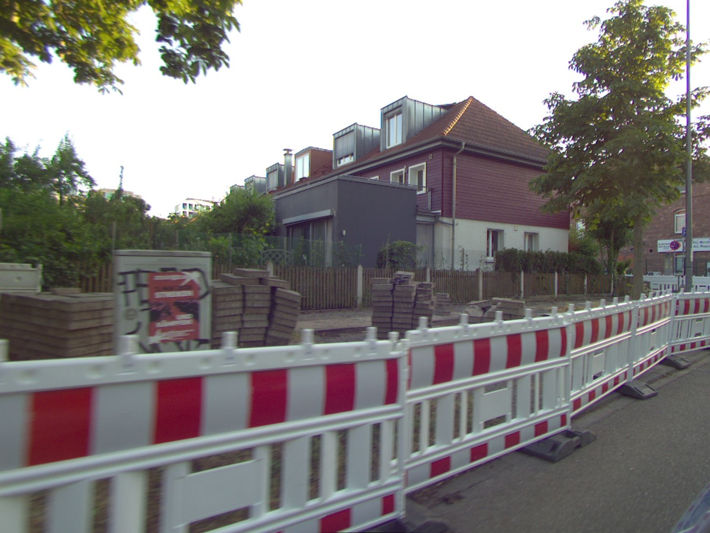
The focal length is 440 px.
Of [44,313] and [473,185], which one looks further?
[473,185]

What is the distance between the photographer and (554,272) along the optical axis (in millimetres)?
18109

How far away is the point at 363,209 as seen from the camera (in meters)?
15.5

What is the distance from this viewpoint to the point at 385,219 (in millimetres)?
16013

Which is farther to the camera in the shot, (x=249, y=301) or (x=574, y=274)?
(x=574, y=274)

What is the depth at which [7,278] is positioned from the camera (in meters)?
7.02

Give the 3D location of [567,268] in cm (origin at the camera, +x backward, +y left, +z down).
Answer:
(-1922, -948, 8)

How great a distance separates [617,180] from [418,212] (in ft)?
23.3

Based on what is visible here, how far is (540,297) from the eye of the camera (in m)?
16.8

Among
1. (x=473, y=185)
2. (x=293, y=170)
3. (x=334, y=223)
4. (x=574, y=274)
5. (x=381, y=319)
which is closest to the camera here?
(x=381, y=319)

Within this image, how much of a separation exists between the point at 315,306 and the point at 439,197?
8.43 metres

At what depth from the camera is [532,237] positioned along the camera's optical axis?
812 inches

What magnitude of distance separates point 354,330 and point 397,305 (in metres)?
1.64

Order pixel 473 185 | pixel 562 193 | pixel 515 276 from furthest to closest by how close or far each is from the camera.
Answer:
pixel 473 185
pixel 515 276
pixel 562 193

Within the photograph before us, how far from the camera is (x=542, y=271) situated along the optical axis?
57.7ft

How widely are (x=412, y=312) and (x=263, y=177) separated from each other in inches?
1321

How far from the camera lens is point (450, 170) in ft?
56.1

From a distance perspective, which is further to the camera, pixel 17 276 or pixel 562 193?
pixel 562 193

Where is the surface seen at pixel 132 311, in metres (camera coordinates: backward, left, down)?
(-3.79, 1.86, 0.36)

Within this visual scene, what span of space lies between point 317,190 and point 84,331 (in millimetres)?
12560

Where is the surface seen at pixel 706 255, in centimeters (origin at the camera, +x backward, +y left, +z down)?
(-3061, -2520, -79)

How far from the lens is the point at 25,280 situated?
23.5 ft

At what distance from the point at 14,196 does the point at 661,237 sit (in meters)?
44.8
